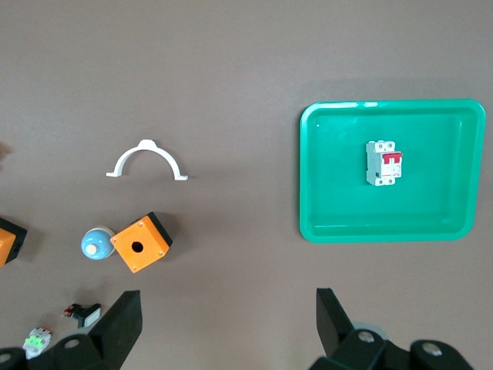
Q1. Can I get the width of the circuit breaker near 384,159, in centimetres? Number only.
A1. 5.9

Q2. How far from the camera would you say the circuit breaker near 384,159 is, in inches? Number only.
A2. 19.7

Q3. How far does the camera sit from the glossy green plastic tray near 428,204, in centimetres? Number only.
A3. 58.1

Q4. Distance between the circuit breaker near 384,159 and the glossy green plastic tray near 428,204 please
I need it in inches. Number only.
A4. 6.6

